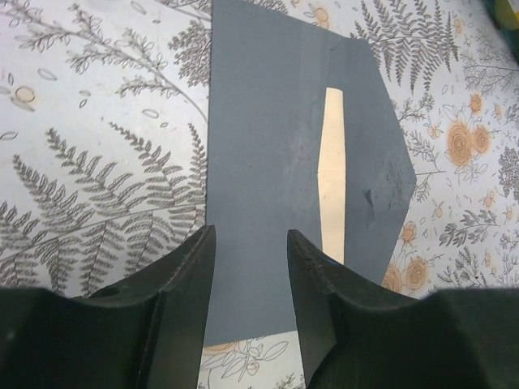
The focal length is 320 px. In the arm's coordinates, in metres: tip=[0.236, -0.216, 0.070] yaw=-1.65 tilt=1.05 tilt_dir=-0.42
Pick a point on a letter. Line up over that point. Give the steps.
Letter: at (332, 173)
Where the gripper would land: (209, 232)
Error right in the picture ≈ 0.094 m
Error up in the picture ≈ 0.044 m
Picture right, in the arm's axes = (cos(yaw), sin(yaw)) = (cos(-1.65), sin(-1.65)) = (-0.079, -0.997)
Picture up, in the arm's axes = (-sin(yaw), cos(yaw)) = (0.997, -0.079)
Move = error right × picture right + error up × picture up = 0.094 × (-0.079, -0.997) + 0.044 × (0.997, -0.079) = (0.036, -0.097) m
New position = tip + move = (0.236, -0.216) + (0.036, -0.097) = (0.272, -0.313) m
Distance to move = √(0.036² + (-0.097)²) = 0.103 m
Already lined up (within 0.02 m)? 0.103 ≥ 0.02, so no
